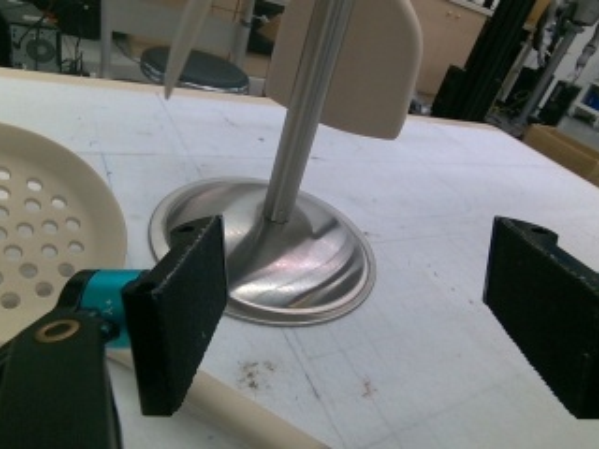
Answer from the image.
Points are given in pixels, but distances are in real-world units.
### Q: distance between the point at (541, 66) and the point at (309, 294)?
They're about 379.4 cm apart.

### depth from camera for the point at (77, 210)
I'd say 21.1 cm.

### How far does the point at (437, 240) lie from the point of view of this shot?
Roughly 33.5 cm from the viewpoint.

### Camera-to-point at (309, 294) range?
About 23.8 cm from the camera.

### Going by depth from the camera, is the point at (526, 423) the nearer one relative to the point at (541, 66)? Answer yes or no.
Yes

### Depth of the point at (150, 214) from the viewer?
26.5 cm or so.

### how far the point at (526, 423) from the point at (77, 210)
They're about 25.7 cm apart.

